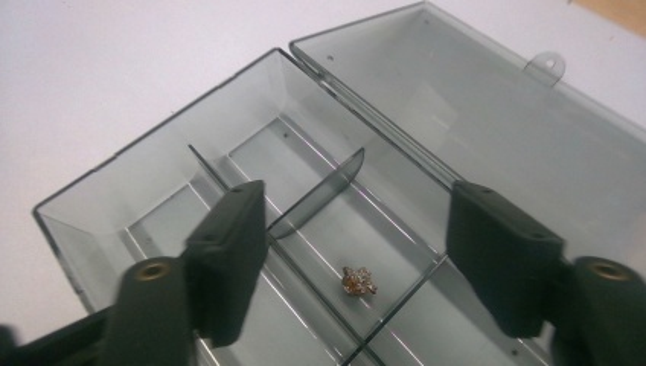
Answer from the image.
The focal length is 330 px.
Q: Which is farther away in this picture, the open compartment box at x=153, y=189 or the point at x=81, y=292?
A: open compartment box at x=153, y=189
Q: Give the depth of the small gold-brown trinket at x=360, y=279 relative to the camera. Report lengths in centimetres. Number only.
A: 15.0
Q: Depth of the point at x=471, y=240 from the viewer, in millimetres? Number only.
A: 87
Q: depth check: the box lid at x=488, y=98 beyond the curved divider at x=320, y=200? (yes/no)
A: yes
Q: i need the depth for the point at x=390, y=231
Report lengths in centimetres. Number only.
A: 16.3
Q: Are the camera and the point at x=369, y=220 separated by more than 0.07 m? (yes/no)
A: yes
